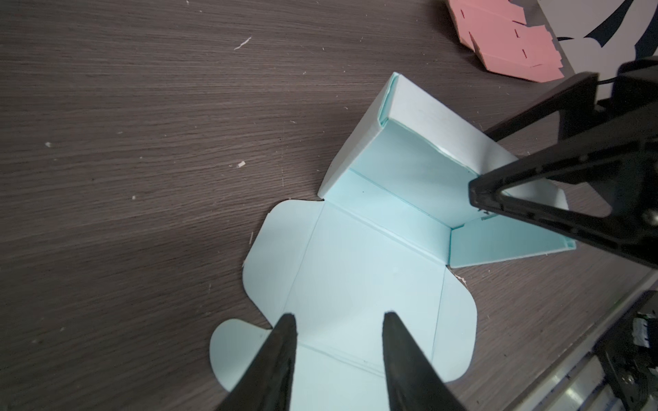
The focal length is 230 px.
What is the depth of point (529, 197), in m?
0.134
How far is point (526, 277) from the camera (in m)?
0.272
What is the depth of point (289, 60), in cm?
23.3
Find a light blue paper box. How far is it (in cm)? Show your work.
Position in the image: (348, 257)
Endpoints: (311, 201), (473, 346)
Size in pixels = sqrt((473 - 311)**2 + (346 - 201)**2) = 217 px
Physical size ~ 20.2 cm
Depth = focal length * physical size / size in pixels = 230 * 20.2 / 217 = 21.4 cm
